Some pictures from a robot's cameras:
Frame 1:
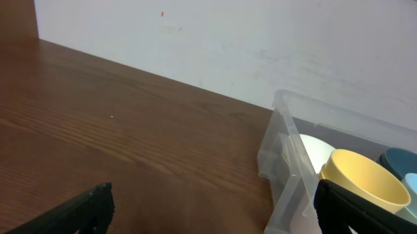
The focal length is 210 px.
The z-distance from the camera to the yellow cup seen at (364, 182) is 22.6 cm.
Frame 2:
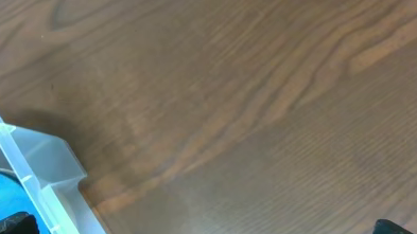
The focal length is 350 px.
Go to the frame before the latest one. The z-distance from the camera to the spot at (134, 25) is 55.6 cm.
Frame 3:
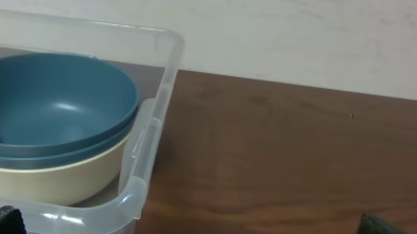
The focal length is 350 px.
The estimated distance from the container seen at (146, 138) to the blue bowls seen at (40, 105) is 20.5 cm.
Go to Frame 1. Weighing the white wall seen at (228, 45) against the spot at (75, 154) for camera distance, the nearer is the spot at (75, 154).
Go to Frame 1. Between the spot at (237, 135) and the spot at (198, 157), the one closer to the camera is the spot at (198, 157).
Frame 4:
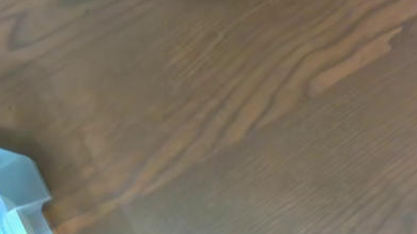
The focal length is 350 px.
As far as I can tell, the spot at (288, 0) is 42.6 cm from the camera.
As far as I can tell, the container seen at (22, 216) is 31.6 cm from the camera.
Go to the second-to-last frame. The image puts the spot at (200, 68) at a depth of 60.8 cm.
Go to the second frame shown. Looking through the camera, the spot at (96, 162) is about 42.9 cm away.
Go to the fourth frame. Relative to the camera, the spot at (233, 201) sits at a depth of 39.5 cm.
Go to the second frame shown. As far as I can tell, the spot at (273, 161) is 39.5 cm from the camera.
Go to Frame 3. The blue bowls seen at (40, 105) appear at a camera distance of 36.8 cm.
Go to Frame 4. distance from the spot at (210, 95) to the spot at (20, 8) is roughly 28.0 cm
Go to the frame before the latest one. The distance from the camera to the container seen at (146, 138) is 22.6 cm.
